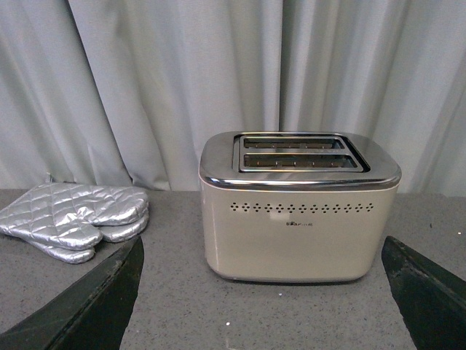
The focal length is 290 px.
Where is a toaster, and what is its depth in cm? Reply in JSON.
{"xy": [296, 203], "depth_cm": 33.5}
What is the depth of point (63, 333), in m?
0.06
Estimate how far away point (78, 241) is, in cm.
45.1
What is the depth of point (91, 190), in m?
0.57
